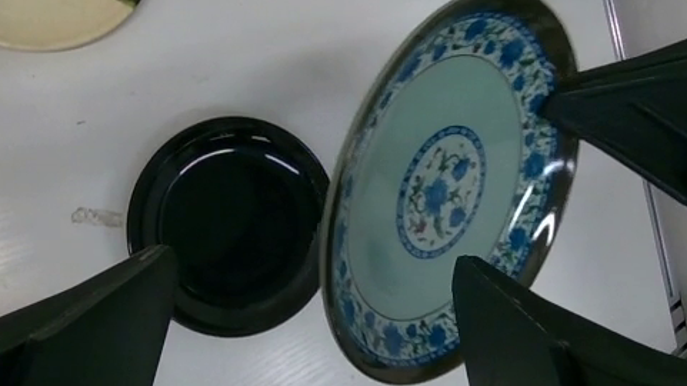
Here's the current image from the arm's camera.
Q: Suppose the image were accidentally flipped top-to-bottom. On which side of centre would the black plate at (230,193) then be, left or right?
A: left
Q: To spot the blue-patterned plate at (453,169) near the end of an edge-to-edge sweep of the photo, should the sweep begin at the right or left edge?
A: left
